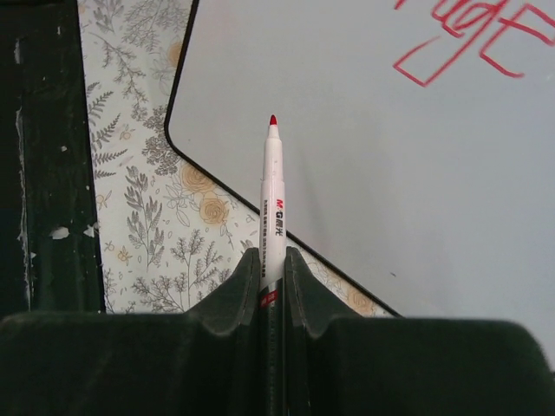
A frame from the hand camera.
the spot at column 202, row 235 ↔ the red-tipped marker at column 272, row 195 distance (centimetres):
22
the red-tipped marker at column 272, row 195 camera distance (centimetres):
13
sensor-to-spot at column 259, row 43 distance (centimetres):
26
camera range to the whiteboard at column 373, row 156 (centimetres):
26
